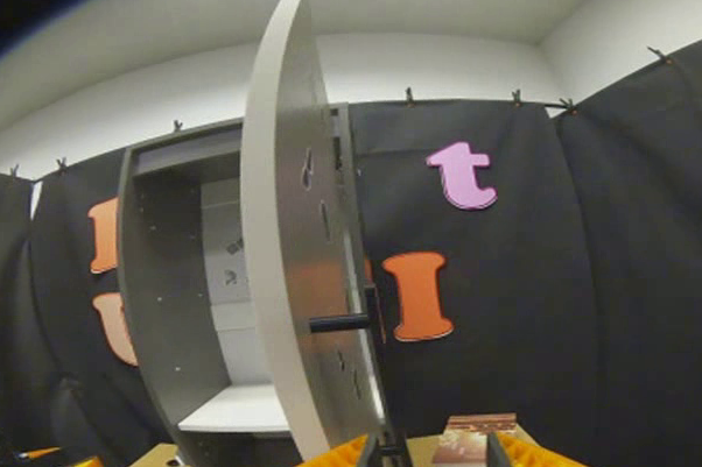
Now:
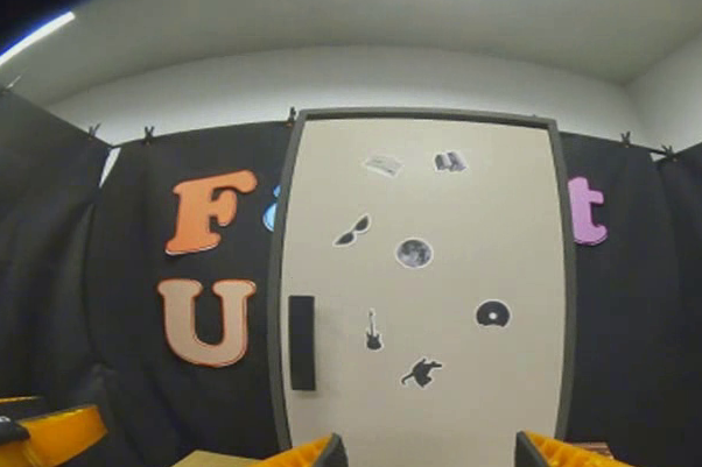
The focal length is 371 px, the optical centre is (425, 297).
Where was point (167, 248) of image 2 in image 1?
[92, 268]
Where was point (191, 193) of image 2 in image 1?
[103, 215]
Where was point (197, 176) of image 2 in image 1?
[106, 198]
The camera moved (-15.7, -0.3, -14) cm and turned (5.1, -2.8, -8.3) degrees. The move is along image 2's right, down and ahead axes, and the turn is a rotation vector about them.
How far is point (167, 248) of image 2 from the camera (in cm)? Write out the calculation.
In image 1: (92, 268)
Lens distortion: too large to triangulate
Depth ≈ 100.7 cm
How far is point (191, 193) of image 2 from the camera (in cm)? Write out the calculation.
In image 1: (103, 215)
Lens distortion: too large to triangulate
Depth ≈ 102.6 cm
